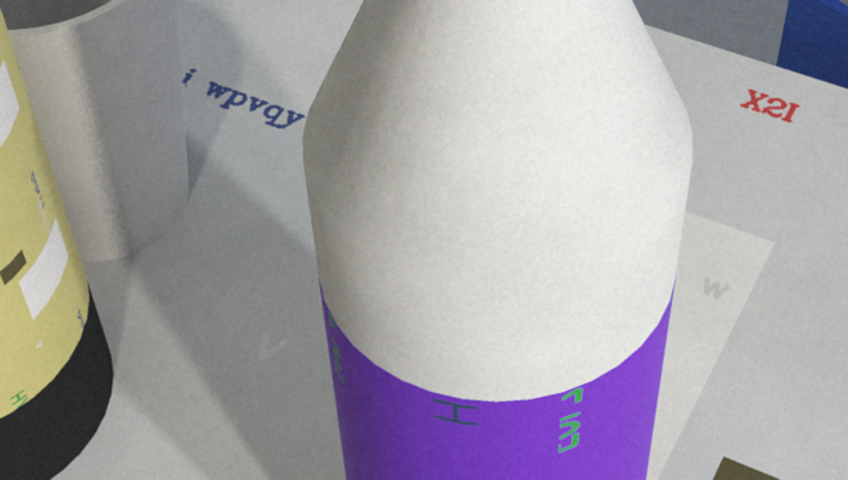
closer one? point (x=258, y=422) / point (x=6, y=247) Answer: Point (x=6, y=247)
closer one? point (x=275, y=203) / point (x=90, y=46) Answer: Point (x=90, y=46)
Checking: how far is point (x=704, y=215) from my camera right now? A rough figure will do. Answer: 53 cm
